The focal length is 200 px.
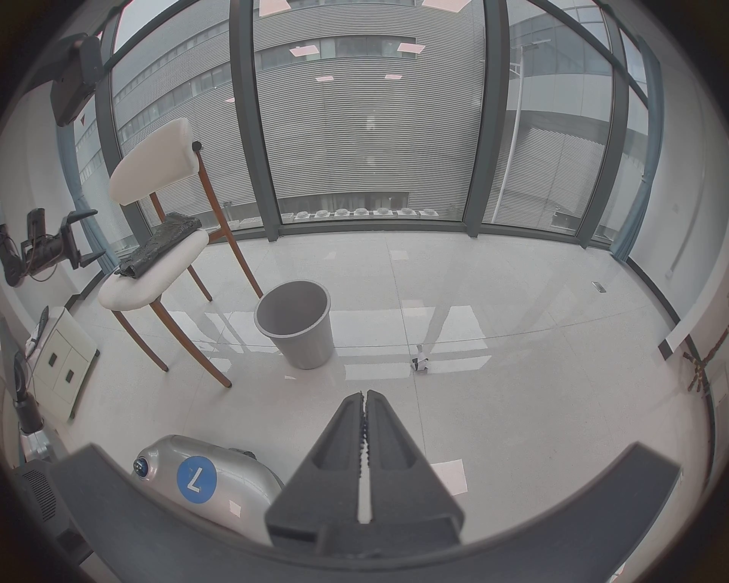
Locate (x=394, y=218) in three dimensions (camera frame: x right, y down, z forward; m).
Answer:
(0.227, -0.523, 1.311)

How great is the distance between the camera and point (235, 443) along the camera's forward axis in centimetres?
43.7

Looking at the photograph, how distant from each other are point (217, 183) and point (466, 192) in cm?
182.1

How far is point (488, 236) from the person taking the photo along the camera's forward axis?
4.136 feet

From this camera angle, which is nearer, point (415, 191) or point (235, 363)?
point (235, 363)

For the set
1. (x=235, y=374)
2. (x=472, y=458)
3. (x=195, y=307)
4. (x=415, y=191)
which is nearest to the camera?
(x=472, y=458)

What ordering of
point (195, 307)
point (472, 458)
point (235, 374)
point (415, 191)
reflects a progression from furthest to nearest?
point (415, 191)
point (195, 307)
point (235, 374)
point (472, 458)

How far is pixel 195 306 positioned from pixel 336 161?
1.198 meters

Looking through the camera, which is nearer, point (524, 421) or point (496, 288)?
point (524, 421)

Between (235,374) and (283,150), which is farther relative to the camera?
(283,150)

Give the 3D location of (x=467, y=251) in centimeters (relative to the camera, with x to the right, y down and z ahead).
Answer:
(65.3, -26.3, 110.9)

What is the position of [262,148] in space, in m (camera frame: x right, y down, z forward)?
(-0.631, -0.918, 0.985)

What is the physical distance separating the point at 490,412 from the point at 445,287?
568 mm

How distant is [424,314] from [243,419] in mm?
757

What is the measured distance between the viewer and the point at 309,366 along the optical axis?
0.624 meters

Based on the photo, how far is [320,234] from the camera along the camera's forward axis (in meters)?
1.288

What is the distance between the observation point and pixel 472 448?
1.369ft

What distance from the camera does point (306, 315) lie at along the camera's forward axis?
70.9 cm

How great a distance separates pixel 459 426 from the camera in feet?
1.532

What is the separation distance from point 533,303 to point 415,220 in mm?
900

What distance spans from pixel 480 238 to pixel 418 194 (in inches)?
21.00

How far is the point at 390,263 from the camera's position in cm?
102.5

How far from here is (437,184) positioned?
3.948 feet
